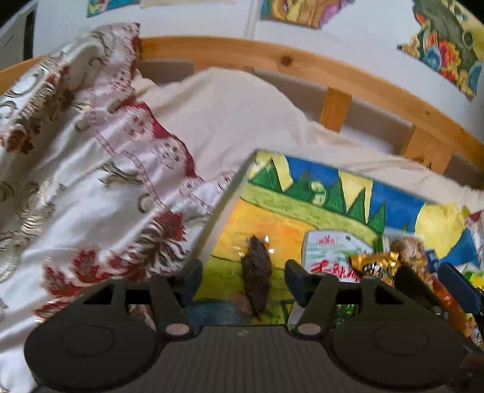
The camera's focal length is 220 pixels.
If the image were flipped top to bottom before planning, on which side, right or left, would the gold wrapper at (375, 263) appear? right
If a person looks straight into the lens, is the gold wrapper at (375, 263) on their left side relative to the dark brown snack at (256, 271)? yes
